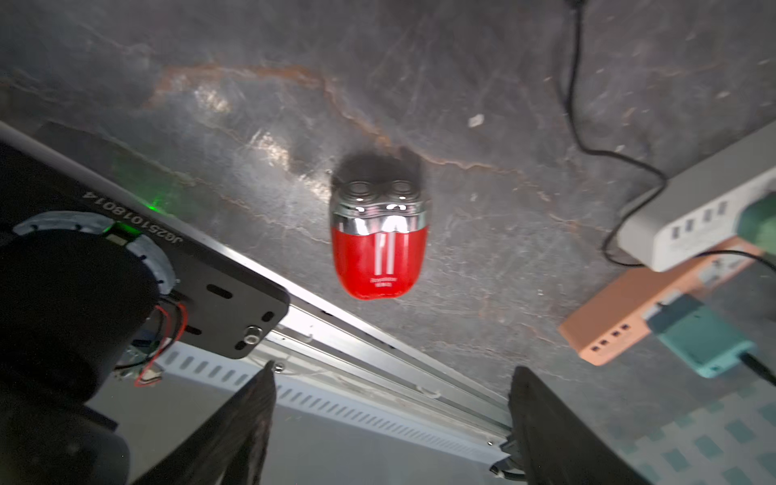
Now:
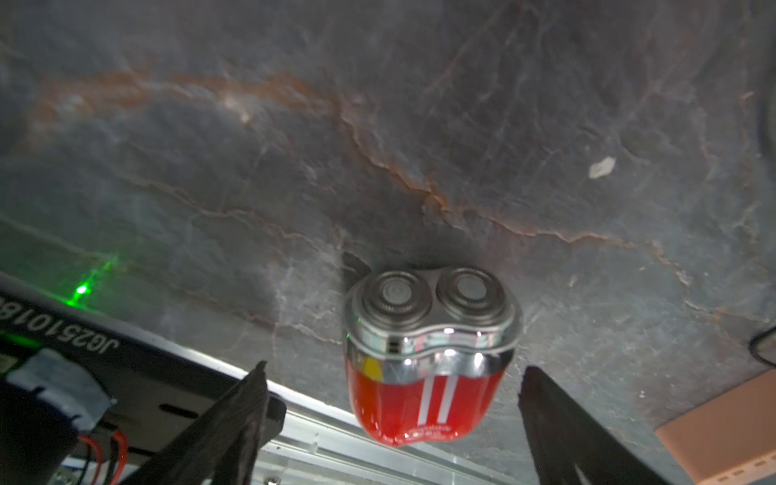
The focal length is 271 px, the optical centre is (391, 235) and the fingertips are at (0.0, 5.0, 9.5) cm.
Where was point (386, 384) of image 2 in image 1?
[355, 239]
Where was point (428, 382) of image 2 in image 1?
[379, 238]
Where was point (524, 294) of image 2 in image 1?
[443, 206]
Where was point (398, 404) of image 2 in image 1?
[361, 253]
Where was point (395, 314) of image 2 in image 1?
[357, 196]
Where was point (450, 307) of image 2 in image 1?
[391, 195]
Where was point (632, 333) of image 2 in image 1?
[521, 238]
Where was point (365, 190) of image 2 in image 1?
[340, 133]
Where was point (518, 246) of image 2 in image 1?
[434, 171]
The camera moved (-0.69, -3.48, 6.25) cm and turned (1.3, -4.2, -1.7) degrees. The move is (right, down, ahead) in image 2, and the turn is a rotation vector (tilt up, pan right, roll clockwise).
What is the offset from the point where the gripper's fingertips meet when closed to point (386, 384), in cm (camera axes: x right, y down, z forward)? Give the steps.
In image 1: (355, 239)
Lens distortion: small
With the camera's turn undone = (355, 239) rotated by (-1.3, 4.2, 1.7) degrees = (375, 244)
Shift in y = 244 − 384 = -140 px
Pixels from centre = 244 − 235 = 9 px
Depth = (focal length × move down − pixels from centre × move ahead) ÷ shift = (271 × (-3.48) − 9 × 6.25) ÷ (-140) = (-943.08 − 56.25) ÷ (-140) = -999.33 ÷ (-140) = 7.1 cm
Right of the camera ≈ -0.1 cm
Down from the camera ≈ 3.7 cm
Offset = (right, down, depth) − fingertips = (-0.1, 3.7, 7.1) − (0.0, 5.0, 9.5) = (-0.1, -1.3, -2.4) cm
Between the fingers? no
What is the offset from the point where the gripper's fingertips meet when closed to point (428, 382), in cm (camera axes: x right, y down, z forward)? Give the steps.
In image 1: (379, 238)
Lens distortion: small
With the camera's turn undone = (379, 238) rotated by (-1.3, 4.2, 1.7) degrees = (399, 244)
Shift in y = 244 − 382 = -138 px
Pixels from centre = 244 − 235 = 9 px
Depth = (focal length × move down − pixels from centre × move ahead) ÷ shift = (271 × (-3.48) − 9 × 6.25) ÷ (-138) = (-943.08 − 56.25) ÷ (-138) = -999.33 ÷ (-138) = 7.2 cm
Right of the camera ≈ 1.0 cm
Down from the camera ≈ 3.7 cm
Offset = (right, down, depth) − fingertips = (1.0, 3.7, 7.2) − (0.0, 5.0, 9.5) = (1.0, -1.3, -2.3) cm
Between the fingers? no
